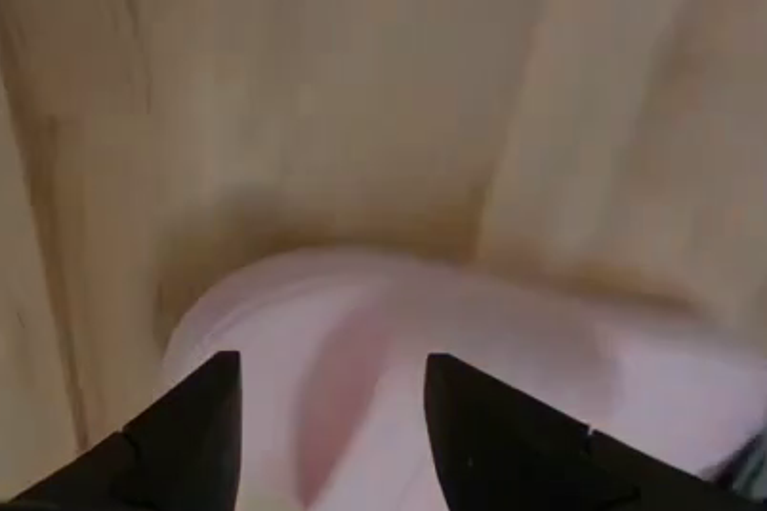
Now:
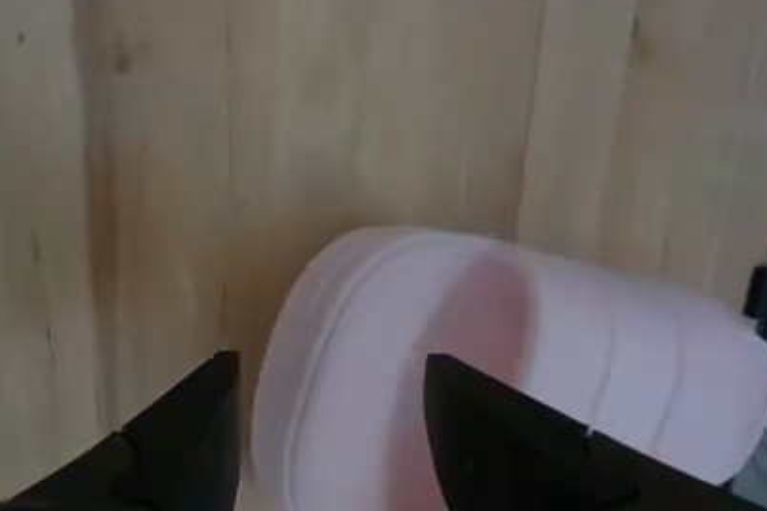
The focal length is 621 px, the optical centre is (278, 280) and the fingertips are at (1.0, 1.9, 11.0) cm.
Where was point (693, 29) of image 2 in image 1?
[745, 39]
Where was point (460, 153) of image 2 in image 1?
[407, 183]
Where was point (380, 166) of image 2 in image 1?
[313, 196]
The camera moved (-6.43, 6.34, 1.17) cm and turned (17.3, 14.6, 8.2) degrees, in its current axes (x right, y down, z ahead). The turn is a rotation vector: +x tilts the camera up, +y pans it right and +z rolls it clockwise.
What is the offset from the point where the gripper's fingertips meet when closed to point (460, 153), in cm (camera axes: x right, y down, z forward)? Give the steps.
Same point in image 1: (407, 183)
Lens distortion: small
Without the rotation = (407, 183) rotated by (-17.3, -14.6, -8.2) degrees = (245, 367)
Disparity in x = 245 - 460 = -215 px
Pixels from centre = 245 - 278 = -33 px
Depth = (focal length * move right - pixels from centre * move ahead) / disparity = (621 * (-6.43) - (-33) * 1.17) / (-215) = (-3993.03 - (-38.61)) / (-215) = -3954.42 / (-215) = 18.4 cm
Right of the camera = (x - centre x) * depth / focal length = (460 - 278) * 18.4 / 621 = 5.4 cm
Down from the camera = (y - centre y) * depth / focal length = (153 - 280) * 18.4 / 621 = -3.8 cm
Offset = (right, down, depth) - fingertips = (5.4, -3.8, 18.4) - (1.0, 1.9, 11.0) = (4.4, -5.7, 7.4) cm
Between the fingers? no
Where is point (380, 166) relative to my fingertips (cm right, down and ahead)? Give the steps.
Same point in image 1: (313, 196)
Lens distortion: small
Without the rotation = (313, 196) rotated by (-17.3, -14.6, -8.2) degrees = (153, 393)
Disparity in x = 153 - 380 = -227 px
Pixels from centre = 153 - 278 = -125 px
Depth = (focal length * move right - pixels from centre * move ahead) / disparity = (621 * (-6.43) - (-125) * 1.17) / (-227) = (-3993.03 - (-146.25)) / (-227) = -3846.78 / (-227) = 16.9 cm
Right of the camera = (x - centre x) * depth / focal length = (380 - 278) * 16.9 / 621 = 2.8 cm
Down from the camera = (y - centre y) * depth / focal length = (166 - 280) * 16.9 / 621 = -3.1 cm
Offset = (right, down, depth) - fingertips = (2.8, -3.1, 16.9) - (1.0, 1.9, 11.0) = (1.8, -5.0, 5.9) cm
Between the fingers? no
